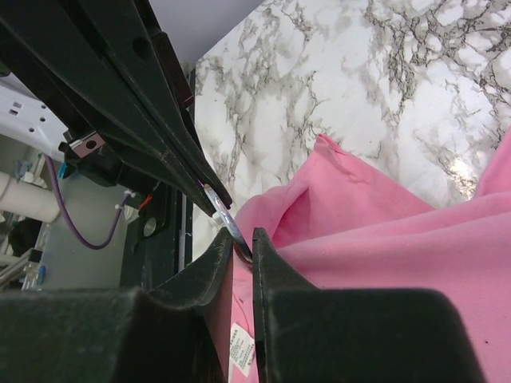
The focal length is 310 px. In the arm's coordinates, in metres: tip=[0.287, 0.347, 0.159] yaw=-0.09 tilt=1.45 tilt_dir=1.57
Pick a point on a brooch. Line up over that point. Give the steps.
Brooch: at (226, 220)
Spot straight below the gripper: (357, 291)
Offset right in the image ≈ 0.001 m
Offset up in the image ≈ 0.002 m
Image right, in the arm's axes = (cos(yaw), sin(yaw)) = (cos(-0.09), sin(-0.09)) = (0.996, -0.090)
Image up, in the arm's axes = (-sin(yaw), cos(yaw)) = (0.090, 0.996)
Move = offset right * image right + offset up * image up = 0.001 * (0.996, -0.090) + 0.002 * (0.090, 0.996) = (0.001, 0.002) m
Target = tip + move = (0.287, 0.347) + (0.001, 0.002) = (0.288, 0.349) m
Distance to move = sqrt(0.001^2 + 0.002^2) = 0.002 m
Lined up already (within 0.02 m)? 0.002 < 0.02, so yes
